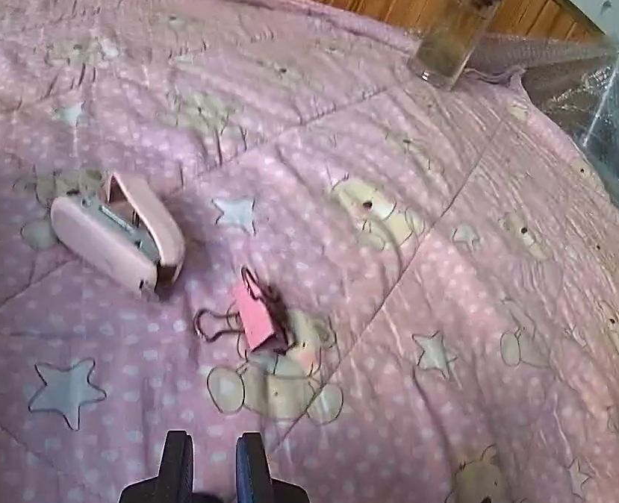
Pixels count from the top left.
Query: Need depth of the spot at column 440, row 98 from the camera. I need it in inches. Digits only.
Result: 20.5
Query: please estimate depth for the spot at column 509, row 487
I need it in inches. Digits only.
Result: 7.6
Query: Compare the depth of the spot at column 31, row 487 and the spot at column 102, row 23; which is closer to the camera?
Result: spot at column 31, row 487
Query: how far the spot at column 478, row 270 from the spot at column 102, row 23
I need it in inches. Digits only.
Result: 14.5
